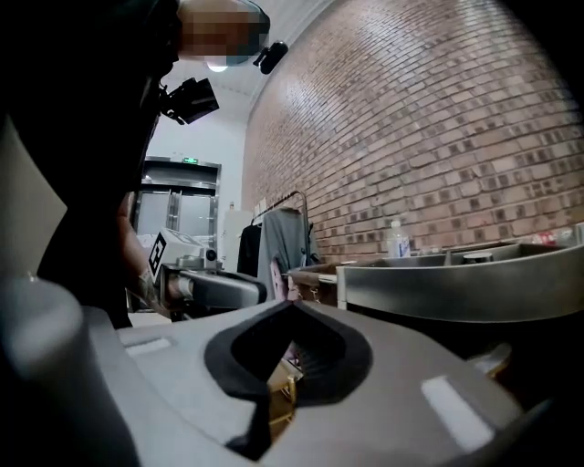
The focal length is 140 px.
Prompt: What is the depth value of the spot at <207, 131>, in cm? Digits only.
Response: 275.2

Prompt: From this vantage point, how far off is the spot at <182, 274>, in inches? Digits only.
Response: 5.5

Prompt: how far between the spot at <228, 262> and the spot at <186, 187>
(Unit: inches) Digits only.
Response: 80.1

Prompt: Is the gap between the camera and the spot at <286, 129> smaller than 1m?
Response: No

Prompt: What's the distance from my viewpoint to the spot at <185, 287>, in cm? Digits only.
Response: 13.9

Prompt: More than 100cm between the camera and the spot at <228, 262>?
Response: Yes

